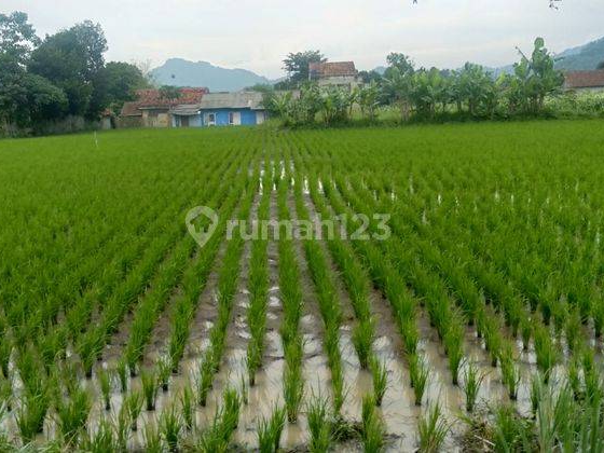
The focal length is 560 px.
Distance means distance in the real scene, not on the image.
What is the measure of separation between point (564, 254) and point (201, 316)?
262cm

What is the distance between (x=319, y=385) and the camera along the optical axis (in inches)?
103

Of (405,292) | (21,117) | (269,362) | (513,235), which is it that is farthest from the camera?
(21,117)

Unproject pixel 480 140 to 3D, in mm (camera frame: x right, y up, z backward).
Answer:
(4171, 2005, -13234)

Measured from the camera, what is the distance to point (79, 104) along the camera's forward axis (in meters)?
28.6

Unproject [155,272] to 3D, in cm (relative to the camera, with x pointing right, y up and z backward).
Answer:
(-108, -34, -412)

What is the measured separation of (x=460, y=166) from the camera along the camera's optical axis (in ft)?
29.0

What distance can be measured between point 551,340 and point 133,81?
33761 millimetres

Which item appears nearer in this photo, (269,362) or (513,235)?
(269,362)

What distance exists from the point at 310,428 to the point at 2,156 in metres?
13.8

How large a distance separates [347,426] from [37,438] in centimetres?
122

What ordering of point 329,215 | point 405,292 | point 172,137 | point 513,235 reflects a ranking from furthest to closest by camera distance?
point 172,137
point 329,215
point 513,235
point 405,292

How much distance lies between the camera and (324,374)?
2.73 meters

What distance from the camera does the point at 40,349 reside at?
8.97ft

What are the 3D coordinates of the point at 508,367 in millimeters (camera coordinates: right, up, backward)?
(911, -621, -2500)

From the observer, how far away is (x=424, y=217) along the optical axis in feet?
18.9

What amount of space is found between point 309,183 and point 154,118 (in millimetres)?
34541

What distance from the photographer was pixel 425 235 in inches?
194

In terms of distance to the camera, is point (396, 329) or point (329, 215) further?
point (329, 215)

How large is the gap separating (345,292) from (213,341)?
48.5 inches

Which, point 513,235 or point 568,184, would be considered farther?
point 568,184

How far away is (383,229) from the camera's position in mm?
5255

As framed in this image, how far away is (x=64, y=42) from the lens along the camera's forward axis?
1143 inches
